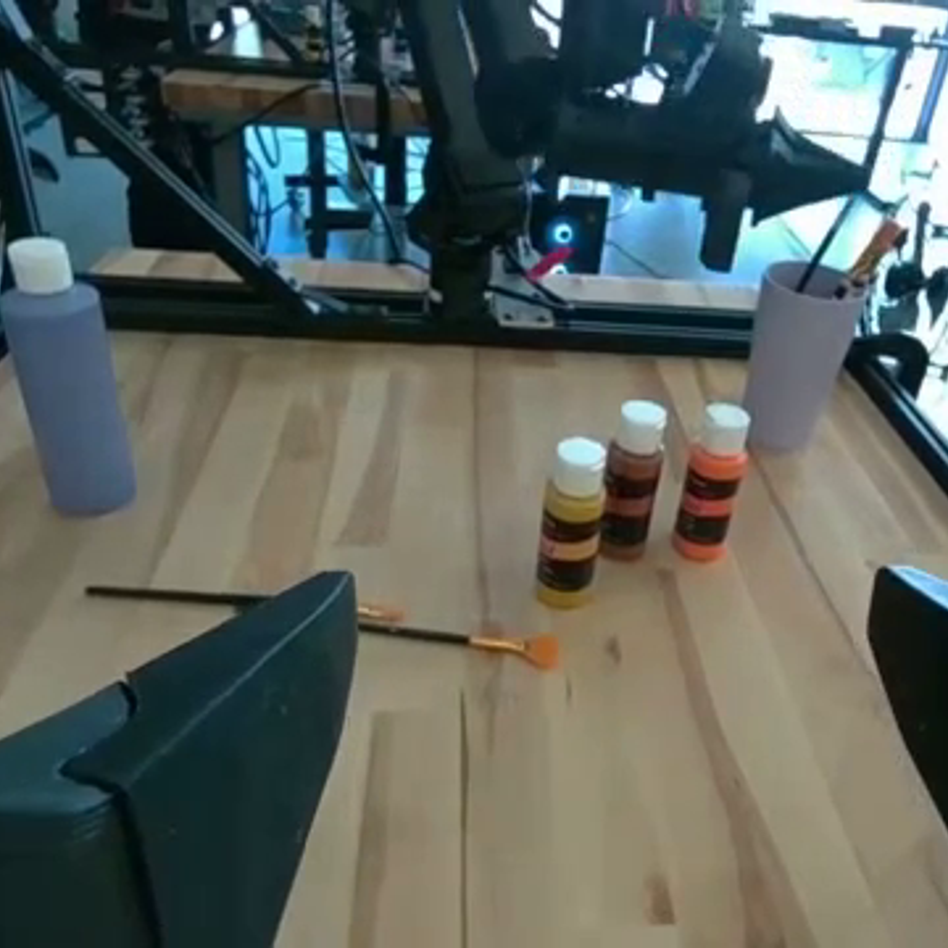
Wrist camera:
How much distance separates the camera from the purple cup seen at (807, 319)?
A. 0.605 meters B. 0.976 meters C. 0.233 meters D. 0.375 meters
A
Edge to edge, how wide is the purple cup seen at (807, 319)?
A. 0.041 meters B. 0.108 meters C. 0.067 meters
C
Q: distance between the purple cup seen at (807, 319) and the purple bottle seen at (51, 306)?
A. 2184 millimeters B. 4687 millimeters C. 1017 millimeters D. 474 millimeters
D
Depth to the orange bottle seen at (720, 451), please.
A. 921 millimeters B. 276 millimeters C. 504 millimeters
C
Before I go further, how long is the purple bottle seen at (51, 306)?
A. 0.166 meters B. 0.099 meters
A
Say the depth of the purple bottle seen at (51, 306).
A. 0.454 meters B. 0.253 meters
A
